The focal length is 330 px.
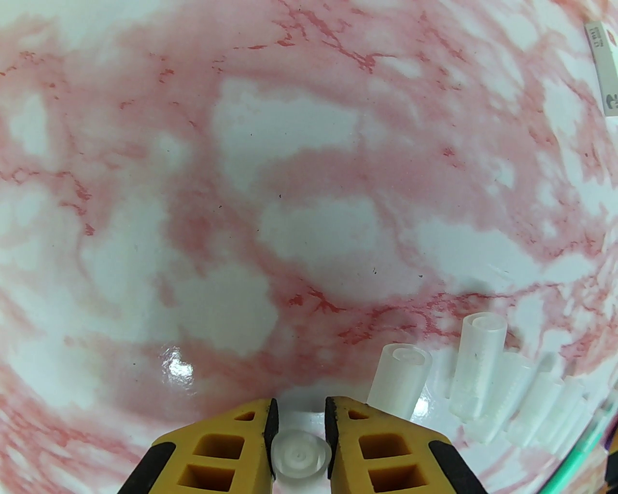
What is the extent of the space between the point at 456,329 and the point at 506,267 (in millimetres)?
27

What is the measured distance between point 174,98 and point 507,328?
0.129 m

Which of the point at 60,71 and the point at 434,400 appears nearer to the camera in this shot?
the point at 60,71

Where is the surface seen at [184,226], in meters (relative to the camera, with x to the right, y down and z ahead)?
(-0.029, -0.006, 0.079)

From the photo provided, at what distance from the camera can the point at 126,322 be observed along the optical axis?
8.2cm

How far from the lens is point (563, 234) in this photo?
0.094 m

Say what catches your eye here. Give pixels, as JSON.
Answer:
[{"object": "clear pen cap", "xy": [301, 456]}]

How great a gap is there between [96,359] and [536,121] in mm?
167

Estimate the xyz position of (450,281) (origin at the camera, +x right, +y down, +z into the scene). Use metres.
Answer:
(0.045, 0.010, 0.091)

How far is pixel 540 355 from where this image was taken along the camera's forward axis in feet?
0.342

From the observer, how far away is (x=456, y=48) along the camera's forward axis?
0.077 m

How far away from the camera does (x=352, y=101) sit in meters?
0.078

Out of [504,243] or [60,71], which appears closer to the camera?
[60,71]

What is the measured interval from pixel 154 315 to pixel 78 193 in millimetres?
41

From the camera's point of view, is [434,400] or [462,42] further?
[434,400]

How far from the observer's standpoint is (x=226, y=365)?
0.287 feet

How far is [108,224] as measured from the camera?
7.6 cm

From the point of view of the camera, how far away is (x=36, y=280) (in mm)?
76
